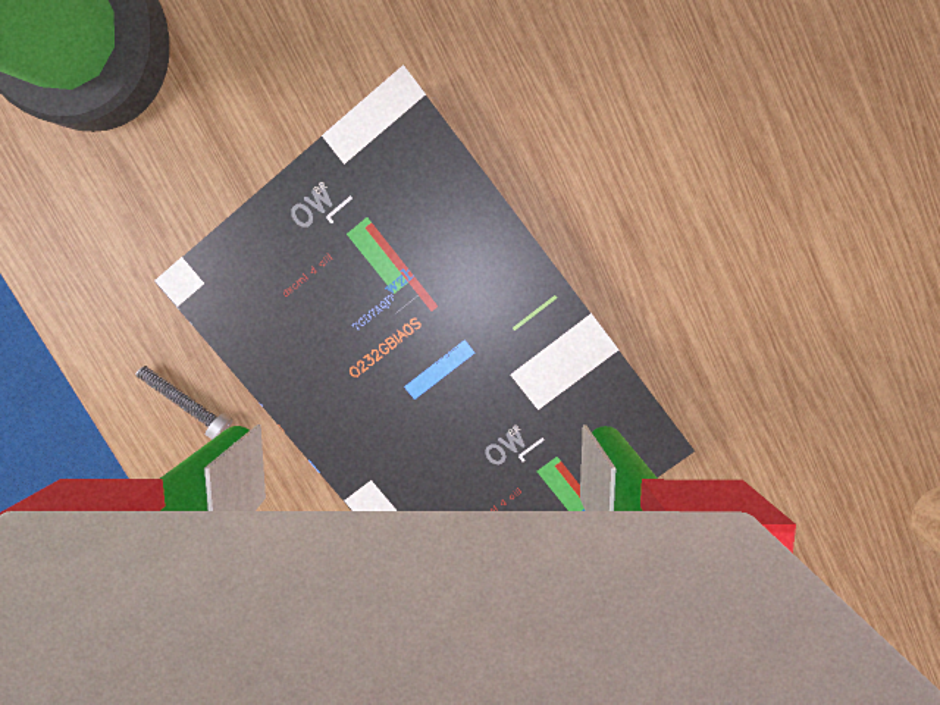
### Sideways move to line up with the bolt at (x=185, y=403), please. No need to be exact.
Seen from the wrist camera, the bolt at (x=185, y=403) is offset from the fingertips by 0.14 metres to the left.

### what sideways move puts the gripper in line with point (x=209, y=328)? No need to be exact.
The lateral offset of point (x=209, y=328) from the gripper fingertips is 0.12 metres to the left.

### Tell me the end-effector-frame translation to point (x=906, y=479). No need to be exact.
Relative to the jaws and in their own frame, point (x=906, y=479) is 0.26 metres to the right, 0.07 metres down and 0.14 metres forward.

